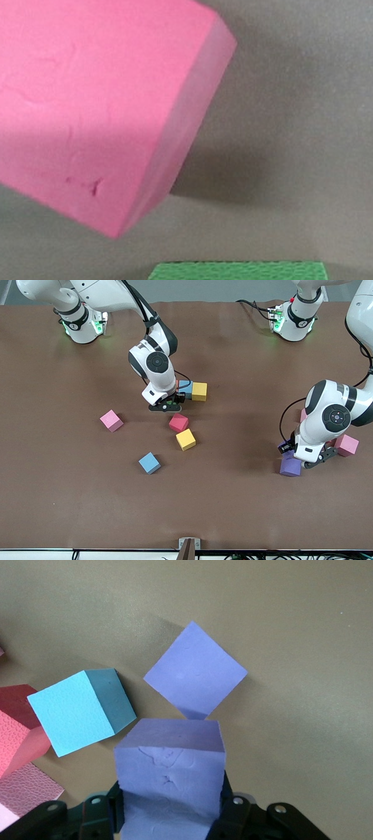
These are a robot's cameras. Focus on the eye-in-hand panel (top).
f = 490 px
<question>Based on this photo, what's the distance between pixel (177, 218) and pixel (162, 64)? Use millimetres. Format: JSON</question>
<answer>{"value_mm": 80}</answer>
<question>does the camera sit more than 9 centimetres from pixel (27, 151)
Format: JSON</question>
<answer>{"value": true}</answer>
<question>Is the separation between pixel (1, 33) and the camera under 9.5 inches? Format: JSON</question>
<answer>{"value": true}</answer>
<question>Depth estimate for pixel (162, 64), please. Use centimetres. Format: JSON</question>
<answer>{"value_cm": 11}</answer>
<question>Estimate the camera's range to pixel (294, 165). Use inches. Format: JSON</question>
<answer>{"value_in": 7}</answer>
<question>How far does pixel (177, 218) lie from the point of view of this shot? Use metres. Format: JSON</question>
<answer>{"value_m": 0.18}</answer>
